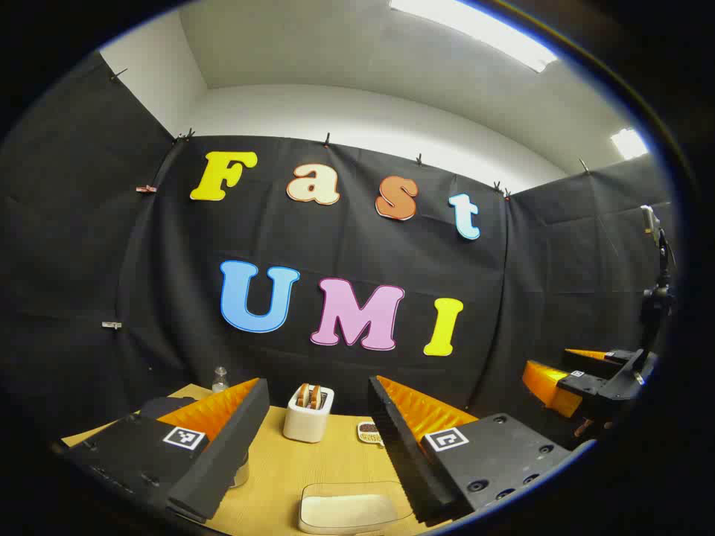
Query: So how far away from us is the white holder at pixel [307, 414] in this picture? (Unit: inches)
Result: 21.7
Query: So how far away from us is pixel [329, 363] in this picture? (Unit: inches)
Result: 35.0
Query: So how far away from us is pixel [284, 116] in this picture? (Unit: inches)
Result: 41.7
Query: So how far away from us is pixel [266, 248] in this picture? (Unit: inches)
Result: 36.4
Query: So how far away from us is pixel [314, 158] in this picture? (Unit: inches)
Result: 40.4
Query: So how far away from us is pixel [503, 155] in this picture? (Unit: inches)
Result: 49.1
